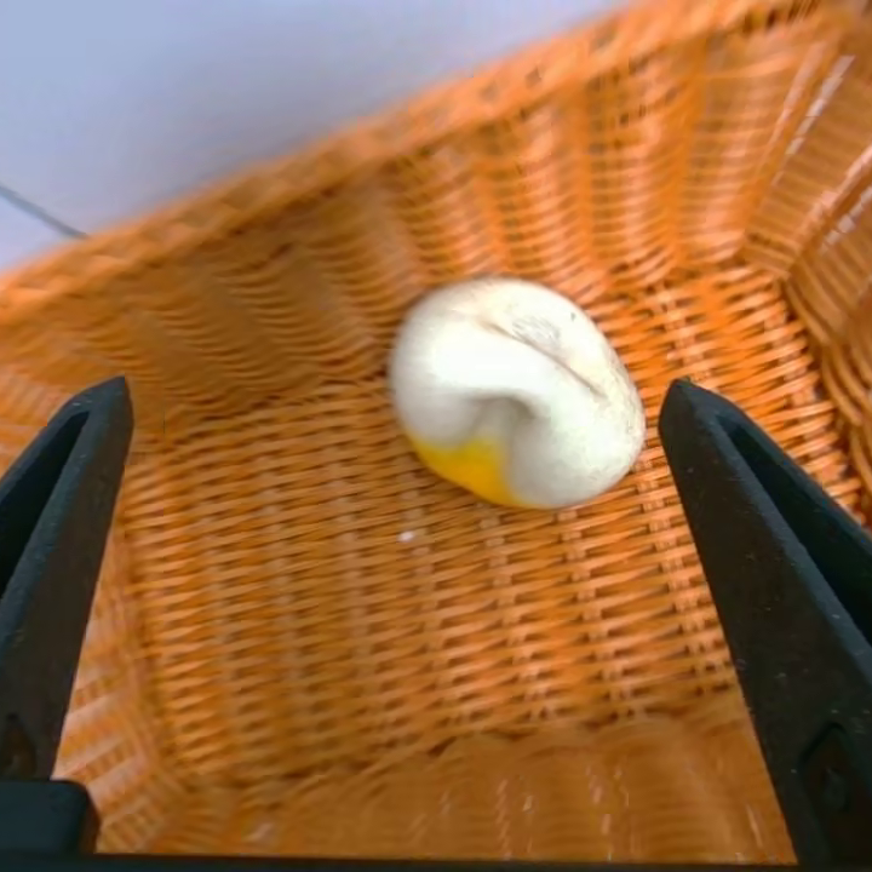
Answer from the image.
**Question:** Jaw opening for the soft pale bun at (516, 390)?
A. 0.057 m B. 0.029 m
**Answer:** A

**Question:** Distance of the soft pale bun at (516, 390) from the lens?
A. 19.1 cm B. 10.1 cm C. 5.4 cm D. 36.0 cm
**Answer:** A

